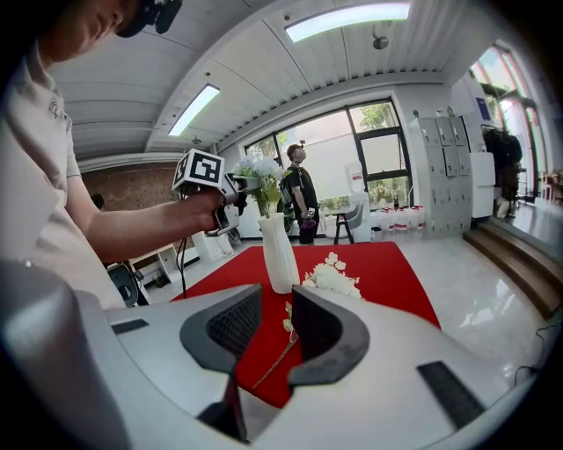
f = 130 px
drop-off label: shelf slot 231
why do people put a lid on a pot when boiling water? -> It keeps the heat in so the water boils faster.
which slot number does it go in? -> slot 231
Which is farther from the spot the photo was taken from, the spot at (391, 131) or the spot at (268, 155)? -> spot at (268, 155)
What distance is the spot at (351, 289) from the camera at? (Unit: inches) Digits only. -> 9.0
What's the camera depth reading for the white vase at (279, 256)? (Unit: inches) Digits only. -> 14.0
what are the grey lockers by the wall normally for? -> storing personal belongings
The spot at (279, 227) and the spot at (312, 99): which of them is farther from the lens? -> spot at (312, 99)
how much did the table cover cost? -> Can't tell the price from a photo.
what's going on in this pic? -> Someone with a handheld gripper is putting flowers in a white vase on a red-covered table, with another person standing in the background.
